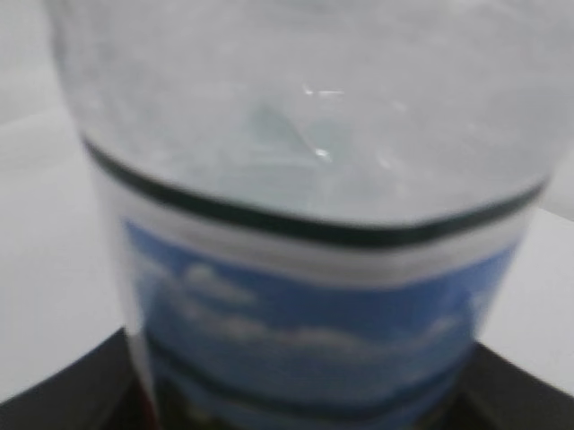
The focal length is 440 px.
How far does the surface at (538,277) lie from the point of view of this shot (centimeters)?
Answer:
29.0
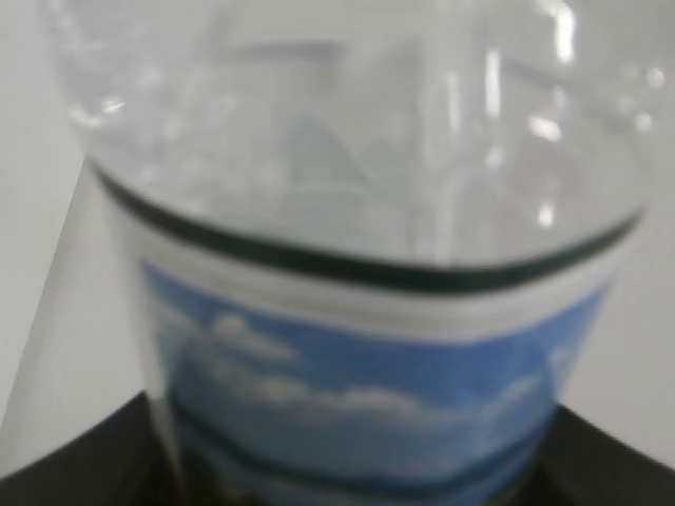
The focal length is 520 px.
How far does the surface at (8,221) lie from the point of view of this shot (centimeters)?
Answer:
36.6
